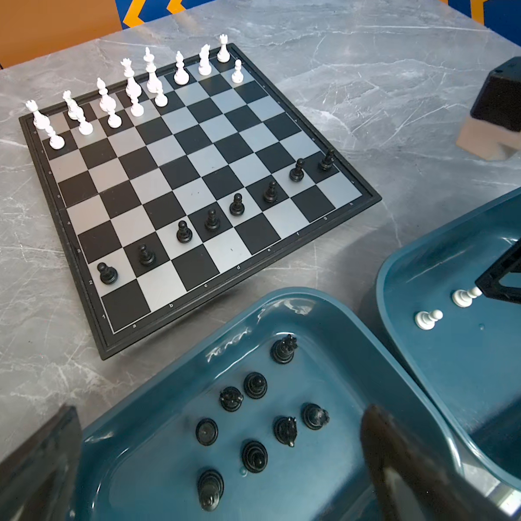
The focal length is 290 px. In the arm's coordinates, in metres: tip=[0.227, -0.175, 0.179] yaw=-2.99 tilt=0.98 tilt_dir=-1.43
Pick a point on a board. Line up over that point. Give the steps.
Board: pixel (129, 179)
Spot straight below the gripper: (216, 428)
Gap right in the picture ≈ -0.098 m
Gap up in the picture ≈ 0.228 m
Picture right, in the arm's axes = (cos(yaw), sin(yaw)) = (cos(-2.99), sin(-2.99)) = (-0.989, -0.151)
Picture up, in the arm's axes = (-sin(yaw), cos(yaw)) = (0.151, -0.989)
Move = gap right * picture right + gap up * picture up = -0.098 * (-0.989, -0.151) + 0.228 * (0.151, -0.989) = (0.131, -0.211) m
Goal = tip + move = (0.227, -0.175) + (0.131, -0.211) = (0.358, -0.386) m
Distance to move = sqrt(0.131^2 + (-0.211)^2) = 0.248 m
Lined up already (within 0.02 m)? 0.248 >= 0.02, so no
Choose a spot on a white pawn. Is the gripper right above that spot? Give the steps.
White pawn: pixel (424, 319)
Spot straight below the gripper: (216, 428)
Gap right in the picture ≈ 0.196 m
Gap up in the picture ≈ 0.082 m
Picture right, in the arm's axes = (cos(yaw), sin(yaw)) = (cos(-2.99), sin(-2.99)) = (-0.989, -0.151)
Picture up, in the arm's axes = (-sin(yaw), cos(yaw)) = (0.151, -0.989)
Move = gap right * picture right + gap up * picture up = 0.196 * (-0.989, -0.151) + 0.082 * (0.151, -0.989) = (-0.181, -0.111) m
Goal = tip + move = (0.227, -0.175) + (-0.181, -0.111) = (0.046, -0.286) m
Distance to move = sqrt((-0.181)^2 + (-0.111)^2) = 0.212 m
Lined up (within 0.02 m)? 0.212 >= 0.02, so no
